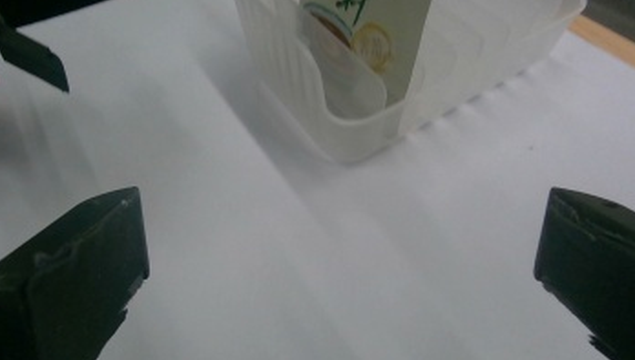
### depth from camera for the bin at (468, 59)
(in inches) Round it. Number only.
10

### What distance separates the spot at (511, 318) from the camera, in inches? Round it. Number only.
8

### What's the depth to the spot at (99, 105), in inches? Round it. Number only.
12

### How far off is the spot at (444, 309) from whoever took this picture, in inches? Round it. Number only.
9

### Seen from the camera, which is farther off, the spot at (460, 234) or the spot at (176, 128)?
spot at (176, 128)

